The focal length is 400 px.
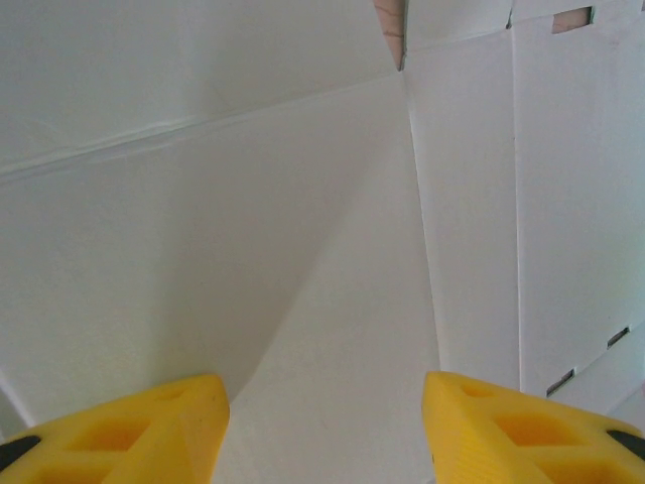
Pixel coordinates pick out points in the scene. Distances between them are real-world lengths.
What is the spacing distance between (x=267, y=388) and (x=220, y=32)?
8.3 cm

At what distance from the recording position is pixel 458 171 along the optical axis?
0.380 ft

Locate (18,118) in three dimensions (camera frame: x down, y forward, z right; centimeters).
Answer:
(-2.1, 6.6, -5.0)

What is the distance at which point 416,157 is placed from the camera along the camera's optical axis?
0.108 m

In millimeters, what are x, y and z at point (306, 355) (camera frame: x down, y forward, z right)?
(30, 106, -3)

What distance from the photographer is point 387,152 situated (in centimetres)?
10.3

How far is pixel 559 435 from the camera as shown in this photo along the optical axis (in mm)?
66

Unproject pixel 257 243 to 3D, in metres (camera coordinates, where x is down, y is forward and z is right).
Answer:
(0.000, 0.093, -0.014)

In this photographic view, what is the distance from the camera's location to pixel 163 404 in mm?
74

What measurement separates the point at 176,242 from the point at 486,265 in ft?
0.314

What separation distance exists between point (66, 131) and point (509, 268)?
0.131 metres

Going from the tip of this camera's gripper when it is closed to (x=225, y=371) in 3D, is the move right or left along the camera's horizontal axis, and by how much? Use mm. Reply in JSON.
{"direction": "left", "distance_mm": 23}

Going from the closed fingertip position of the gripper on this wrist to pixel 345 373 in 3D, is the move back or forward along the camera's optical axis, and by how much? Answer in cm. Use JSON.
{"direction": "forward", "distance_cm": 2.1}

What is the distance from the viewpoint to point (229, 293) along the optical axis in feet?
0.302

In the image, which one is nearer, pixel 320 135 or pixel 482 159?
pixel 320 135

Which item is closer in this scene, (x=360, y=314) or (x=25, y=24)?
(x=25, y=24)

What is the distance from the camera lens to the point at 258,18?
8.0 cm

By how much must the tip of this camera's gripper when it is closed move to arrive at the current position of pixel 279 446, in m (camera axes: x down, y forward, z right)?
(0.021, 0.016, -0.011)

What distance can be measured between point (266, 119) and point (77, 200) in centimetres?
4.1

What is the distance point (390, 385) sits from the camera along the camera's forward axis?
0.121 meters

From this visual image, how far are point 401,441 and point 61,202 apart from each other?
11.8cm

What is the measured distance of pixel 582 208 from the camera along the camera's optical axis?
0.491 feet

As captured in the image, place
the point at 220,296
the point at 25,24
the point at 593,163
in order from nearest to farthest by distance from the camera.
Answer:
the point at 25,24, the point at 220,296, the point at 593,163

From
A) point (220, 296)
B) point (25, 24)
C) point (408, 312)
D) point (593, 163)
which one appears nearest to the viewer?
point (25, 24)

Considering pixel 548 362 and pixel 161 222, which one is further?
pixel 548 362

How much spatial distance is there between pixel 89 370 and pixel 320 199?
0.205 ft

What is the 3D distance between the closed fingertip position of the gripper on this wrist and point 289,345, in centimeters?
1.5
